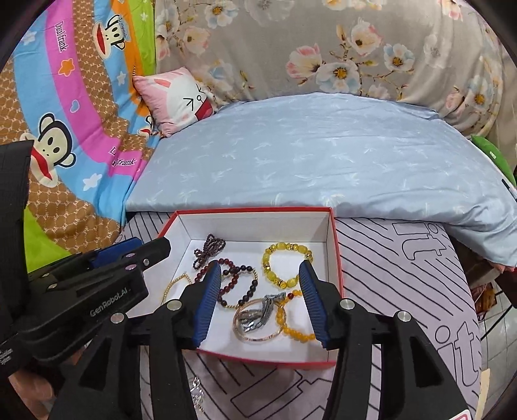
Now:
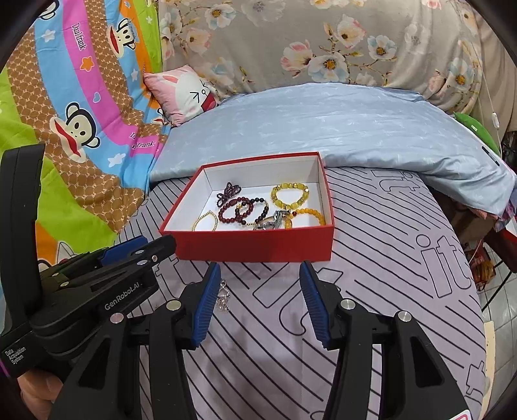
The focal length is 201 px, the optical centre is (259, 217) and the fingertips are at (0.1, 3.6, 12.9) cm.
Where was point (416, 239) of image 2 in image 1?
[435, 333]
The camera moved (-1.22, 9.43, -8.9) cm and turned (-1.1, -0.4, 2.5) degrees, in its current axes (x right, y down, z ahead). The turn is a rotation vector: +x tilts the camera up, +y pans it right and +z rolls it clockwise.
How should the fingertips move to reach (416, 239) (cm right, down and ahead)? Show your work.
Match in image 1: (435, 333)
Lens distortion: too large to triangulate
Estimated depth ≈ 22.6 cm
Right of the camera ≈ 22.9 cm
Down from the camera ≈ 3.2 cm
Offset = (right, down, depth) − fingertips = (22.9, 3.2, 22.6) − (0.1, 3.6, 12.9) = (22.8, -0.4, 9.7) cm
Between the fingers? no
